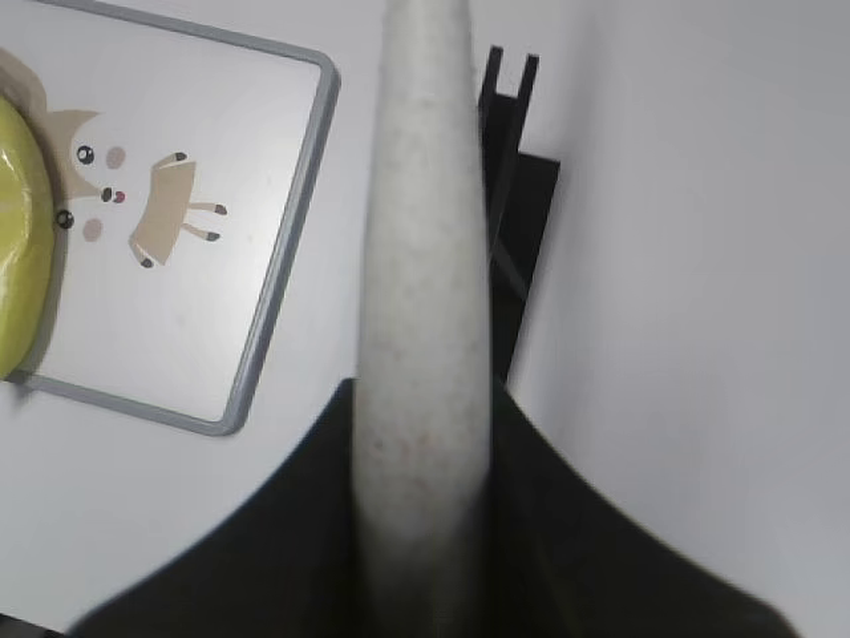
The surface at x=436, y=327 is 28 centimeters above the table.
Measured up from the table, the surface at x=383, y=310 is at 27 centimeters.
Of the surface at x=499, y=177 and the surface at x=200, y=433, the surface at x=499, y=177 is higher.
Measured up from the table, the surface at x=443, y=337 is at 28 centimeters.
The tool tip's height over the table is 24 centimeters.
